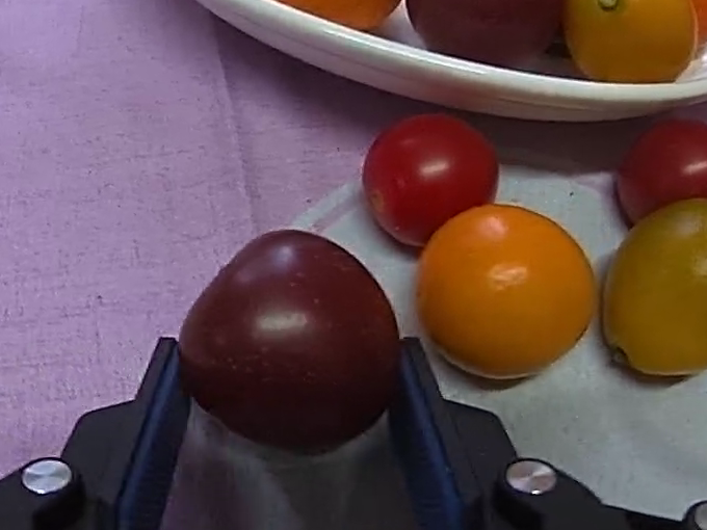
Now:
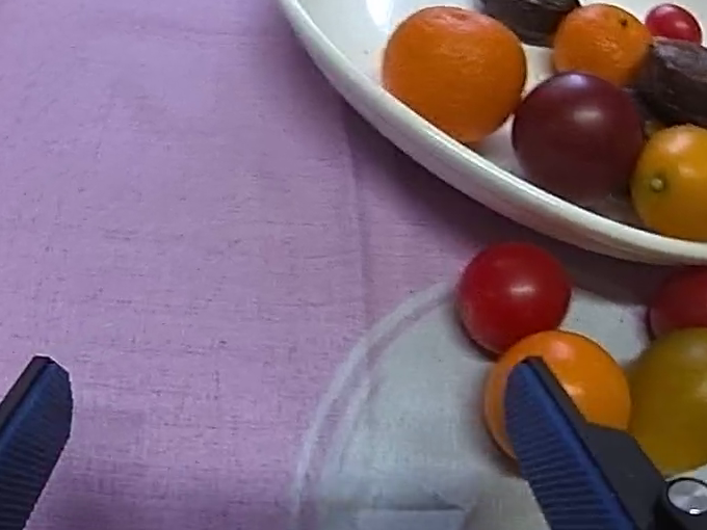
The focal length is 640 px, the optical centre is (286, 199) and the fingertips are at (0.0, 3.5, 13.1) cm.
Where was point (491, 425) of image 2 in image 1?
[425, 332]
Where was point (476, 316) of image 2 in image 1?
[388, 209]
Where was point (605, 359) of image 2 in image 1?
[549, 235]
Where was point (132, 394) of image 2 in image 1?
[10, 373]
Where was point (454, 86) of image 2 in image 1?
out of view
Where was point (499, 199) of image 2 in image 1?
[401, 78]
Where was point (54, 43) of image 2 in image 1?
out of view
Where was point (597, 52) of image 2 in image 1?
out of view
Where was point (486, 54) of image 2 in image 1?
out of view
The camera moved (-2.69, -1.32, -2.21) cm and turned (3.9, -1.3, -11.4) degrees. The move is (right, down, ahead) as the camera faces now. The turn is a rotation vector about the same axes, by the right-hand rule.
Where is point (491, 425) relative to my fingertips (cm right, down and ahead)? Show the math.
In image 1: (425, 332)
Lens distortion: too large to triangulate
Depth ~ 14.6 cm
Right of the camera ~ 5.1 cm
Down from the camera ~ 5.6 cm
From the fingertips = (right, down, depth) - fingertips = (5.1, 5.6, 14.6) - (0.0, 3.5, 13.1) = (5.1, 2.1, 1.5) cm
Between the fingers? no
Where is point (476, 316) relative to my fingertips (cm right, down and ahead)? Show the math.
In image 1: (388, 209)
Lens distortion: too large to triangulate
Depth ~ 15.4 cm
Right of the camera ~ 4.8 cm
Down from the camera ~ 2.9 cm
From the fingertips = (right, down, depth) - fingertips = (4.8, 2.9, 15.4) - (0.0, 3.5, 13.1) = (4.8, -0.6, 2.3) cm
Between the fingers? no
